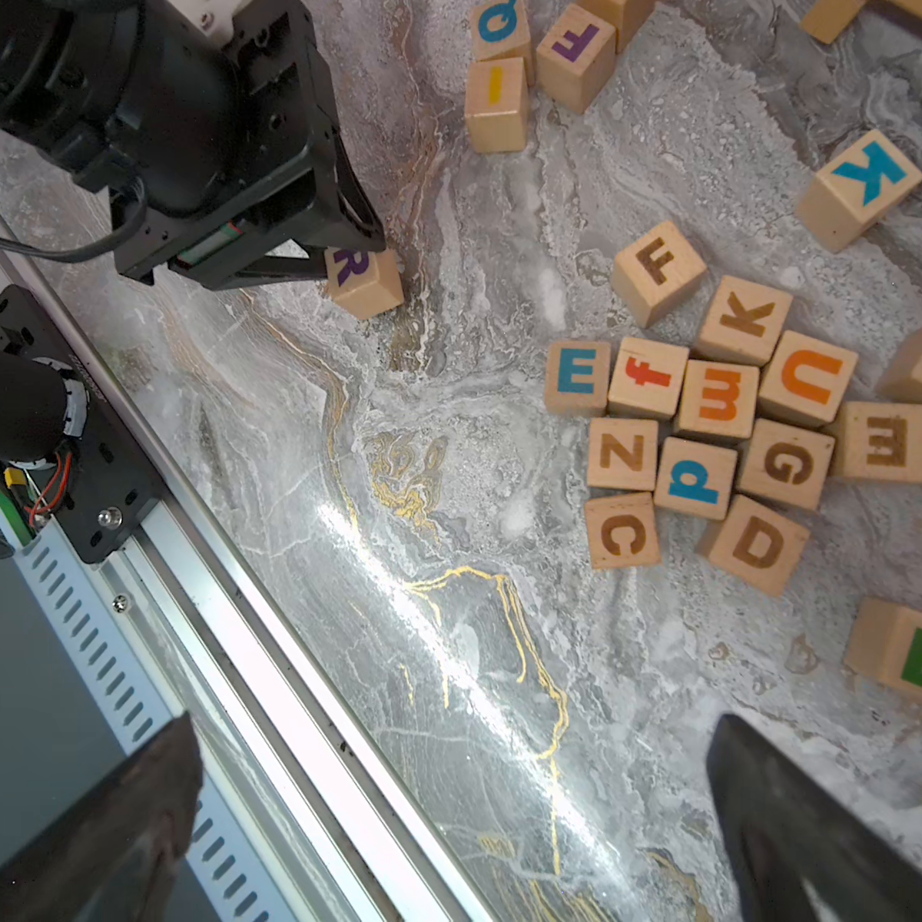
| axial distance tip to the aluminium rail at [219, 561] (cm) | 19.2 |
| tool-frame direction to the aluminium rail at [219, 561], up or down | down |
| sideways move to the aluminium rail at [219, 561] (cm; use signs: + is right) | -14.0 |
